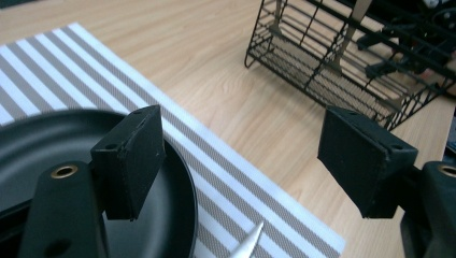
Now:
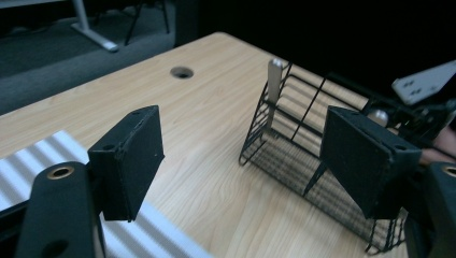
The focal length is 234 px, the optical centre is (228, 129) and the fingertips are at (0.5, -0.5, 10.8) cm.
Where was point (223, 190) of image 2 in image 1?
[226, 84]
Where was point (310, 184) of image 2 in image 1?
[309, 79]
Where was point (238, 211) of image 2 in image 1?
[239, 102]
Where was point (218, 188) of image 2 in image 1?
[223, 82]
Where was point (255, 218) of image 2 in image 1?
[255, 109]
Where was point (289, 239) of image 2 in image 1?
[286, 128]
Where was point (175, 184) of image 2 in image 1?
[182, 74]
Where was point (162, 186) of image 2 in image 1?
[169, 75]
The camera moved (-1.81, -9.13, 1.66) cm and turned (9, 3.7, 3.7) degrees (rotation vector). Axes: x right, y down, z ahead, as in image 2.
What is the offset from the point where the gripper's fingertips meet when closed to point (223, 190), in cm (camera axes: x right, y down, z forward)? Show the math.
Same point in image 1: (226, 84)
Lens distortion: small
With the camera's turn undone = (226, 84) rotated by (-9, -3.7, -3.7) degrees = (209, 122)
Disparity in y = 122 - 190 = -68 px
Pixels from centre = 122 - 129 = -7 px
Depth = (focal length * move down - pixels from centre * move ahead) / disparity = (234 * (-9.13) - (-7) * 1.66) / (-68) = (-2136.42 - (-11.62)) / (-68) = -2124.8 / (-68) = 31.2 cm
Right of the camera = (x - centre x) * depth / focal length = (223 - 228) * 31.2 / 234 = -0.7 cm
Down from the camera = (y - centre y) * depth / focal length = (190 - 129) * 31.2 / 234 = 8.1 cm
From the fingertips = (right, down, depth) - fingertips = (-0.7, 8.1, 31.2) - (0.5, -0.5, 10.8) = (-1.2, 8.6, 20.4) cm
Would the fingertips close on that exact spot? no
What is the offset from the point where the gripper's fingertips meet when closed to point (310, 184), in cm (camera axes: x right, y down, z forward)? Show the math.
Same point in image 1: (309, 79)
Lens distortion: small
With the camera's turn undone = (309, 79) rotated by (-9, -3.7, -3.7) degrees = (289, 113)
Disparity in y = 113 - 184 = -71 px
Pixels from centre = 113 - 129 = -16 px
Depth = (focal length * move down - pixels from centre * move ahead) / disparity = (234 * (-9.13) - (-16) * 1.66) / (-71) = (-2136.42 - (-26.56)) / (-71) = -2109.86 / (-71) = 29.7 cm
Right of the camera = (x - centre x) * depth / focal length = (310 - 228) * 29.7 / 234 = 10.4 cm
Down from the camera = (y - centre y) * depth / focal length = (184 - 129) * 29.7 / 234 = 7.0 cm
From the fingertips = (right, down, depth) - fingertips = (10.4, 7.0, 29.7) - (0.5, -0.5, 10.8) = (9.9, 7.5, 18.9) cm
Would the fingertips close on that exact spot? no
